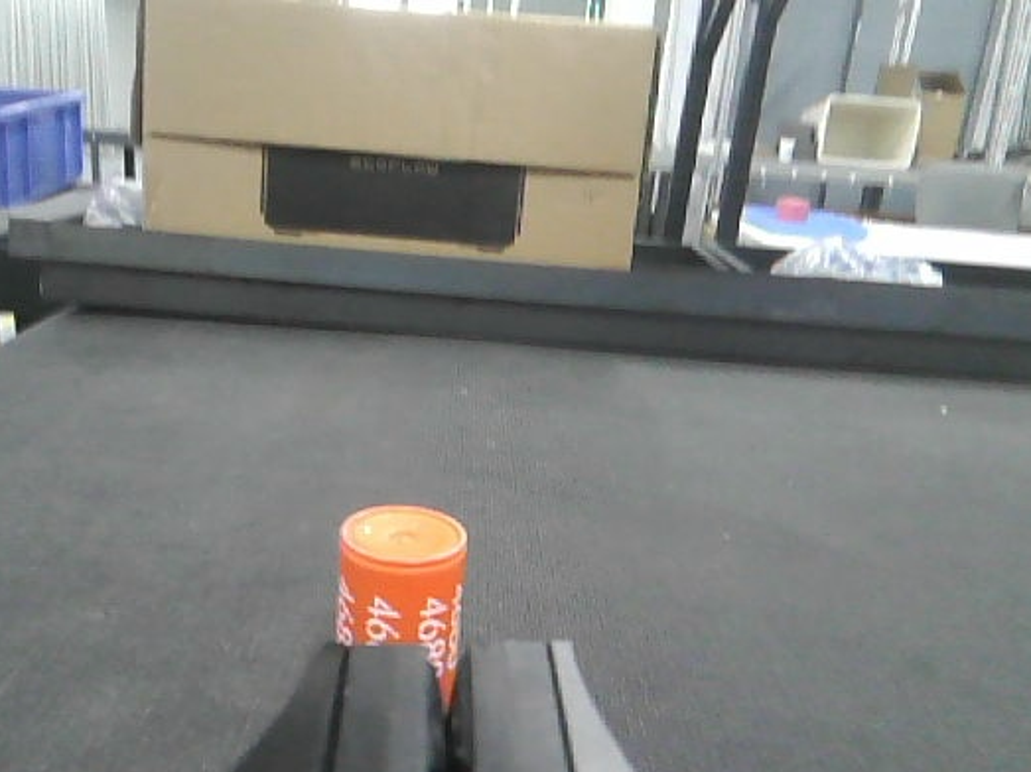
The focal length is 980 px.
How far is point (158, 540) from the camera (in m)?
0.519
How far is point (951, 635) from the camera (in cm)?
47.0
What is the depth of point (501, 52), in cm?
86.6
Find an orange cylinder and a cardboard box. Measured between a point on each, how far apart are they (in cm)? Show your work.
Orange cylinder: at (405, 552), depth ≈ 34.2 cm
Cardboard box: at (326, 127), depth ≈ 88.9 cm
Gap across the image ≈ 32.7 cm
Depth gap = 88.9 - 34.2 = 54.7 cm
Straight-line distance = √(gap across the image² + depth gap²) = √(32.7² + 54.7²) = 63.7 cm
